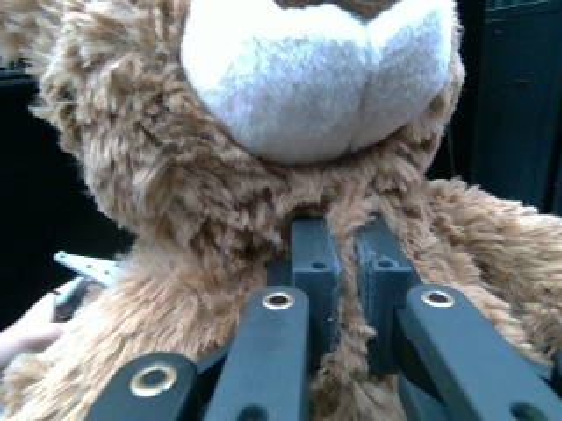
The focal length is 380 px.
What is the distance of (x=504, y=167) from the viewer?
4.916 feet

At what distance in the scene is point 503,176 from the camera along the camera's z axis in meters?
1.514

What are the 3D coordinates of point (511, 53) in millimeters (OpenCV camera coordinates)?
(850, -579, 1350)

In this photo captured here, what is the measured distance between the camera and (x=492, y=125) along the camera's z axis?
1.477 m

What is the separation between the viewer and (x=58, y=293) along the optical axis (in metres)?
0.438

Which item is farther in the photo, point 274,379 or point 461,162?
point 461,162

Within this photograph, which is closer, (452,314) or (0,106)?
(452,314)

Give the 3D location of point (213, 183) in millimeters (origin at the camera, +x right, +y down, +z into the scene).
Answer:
(-20, -8, 113)

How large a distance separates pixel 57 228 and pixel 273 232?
1.116 metres

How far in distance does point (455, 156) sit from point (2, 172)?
5.161ft

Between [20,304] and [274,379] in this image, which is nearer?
[274,379]

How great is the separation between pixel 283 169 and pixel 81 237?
1.112 meters

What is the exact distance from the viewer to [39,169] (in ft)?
3.253

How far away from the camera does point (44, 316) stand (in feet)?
1.384

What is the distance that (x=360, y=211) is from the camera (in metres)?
0.116

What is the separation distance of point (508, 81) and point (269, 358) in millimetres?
1661

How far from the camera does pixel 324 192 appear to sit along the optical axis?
12.0 centimetres
